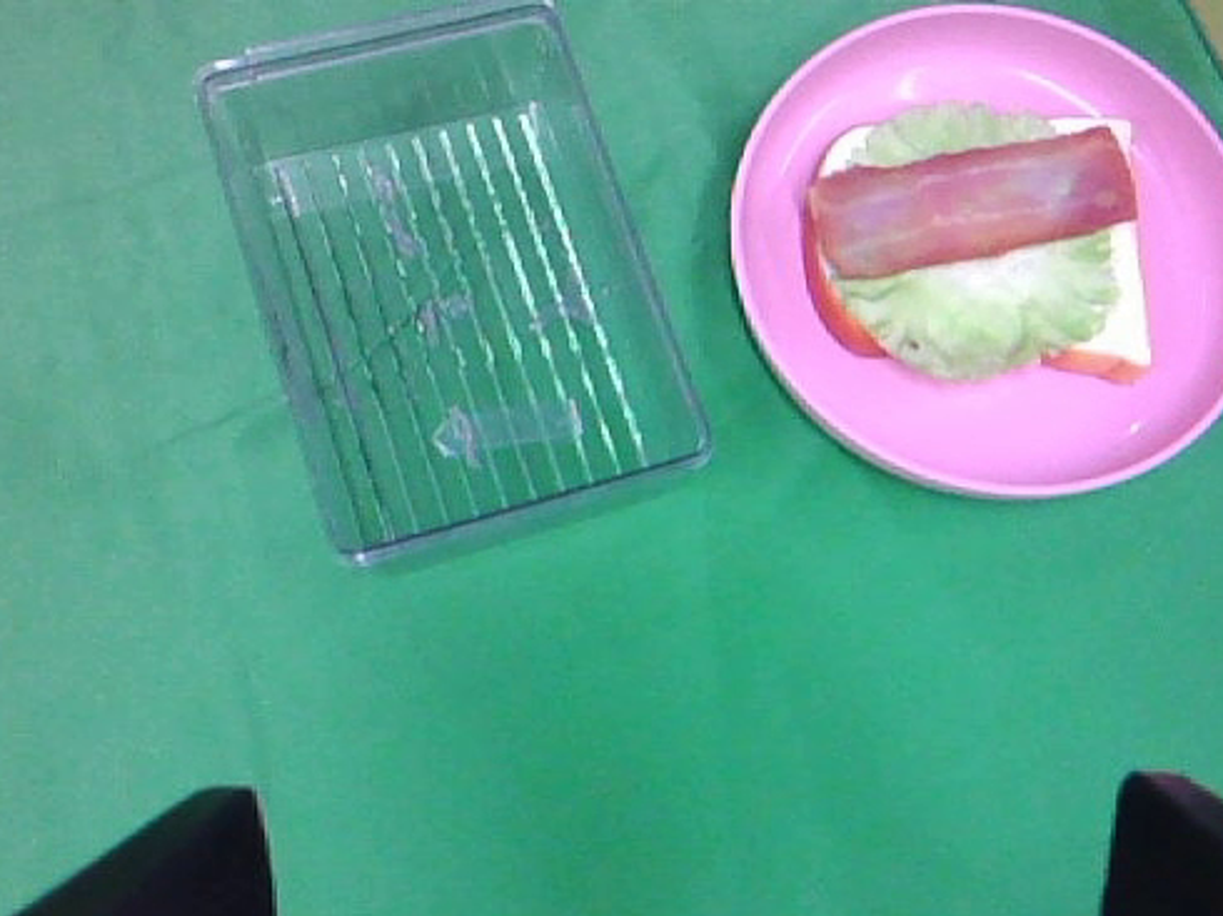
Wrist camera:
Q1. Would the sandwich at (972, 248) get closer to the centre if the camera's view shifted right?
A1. yes

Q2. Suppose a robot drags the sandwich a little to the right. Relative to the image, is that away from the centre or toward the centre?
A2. away from the centre

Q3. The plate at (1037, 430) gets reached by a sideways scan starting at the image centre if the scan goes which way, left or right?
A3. right

